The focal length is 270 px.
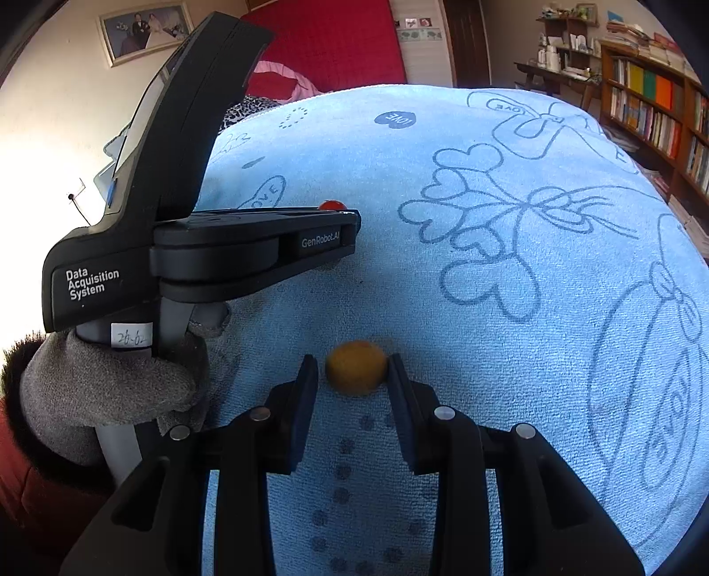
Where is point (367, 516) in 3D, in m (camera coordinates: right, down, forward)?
(0.006, 0.091, 0.083)

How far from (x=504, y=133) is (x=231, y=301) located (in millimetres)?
343

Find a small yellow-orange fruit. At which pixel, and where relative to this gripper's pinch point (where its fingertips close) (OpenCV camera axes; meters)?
(357, 368), offset (0.001, -0.004, -0.017)

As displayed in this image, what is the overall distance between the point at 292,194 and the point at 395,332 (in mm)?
184

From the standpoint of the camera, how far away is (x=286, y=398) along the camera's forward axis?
3.47 inches

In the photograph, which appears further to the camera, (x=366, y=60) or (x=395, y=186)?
(x=366, y=60)

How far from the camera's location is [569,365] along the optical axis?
0.332 feet

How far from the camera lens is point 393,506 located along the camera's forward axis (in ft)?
0.276

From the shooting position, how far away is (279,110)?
0.461 m

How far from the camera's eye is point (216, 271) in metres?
0.062

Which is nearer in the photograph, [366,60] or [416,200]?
[416,200]

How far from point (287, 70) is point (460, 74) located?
245.5 cm

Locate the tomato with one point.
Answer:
(333,205)

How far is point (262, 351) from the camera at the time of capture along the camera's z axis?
150 millimetres

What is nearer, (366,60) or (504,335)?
(504,335)

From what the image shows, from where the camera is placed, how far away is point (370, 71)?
7.873 ft

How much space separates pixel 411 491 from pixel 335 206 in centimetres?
17.3

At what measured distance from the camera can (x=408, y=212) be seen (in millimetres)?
198

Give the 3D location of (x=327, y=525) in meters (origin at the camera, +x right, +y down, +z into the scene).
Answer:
(-0.010, 0.096, 0.082)
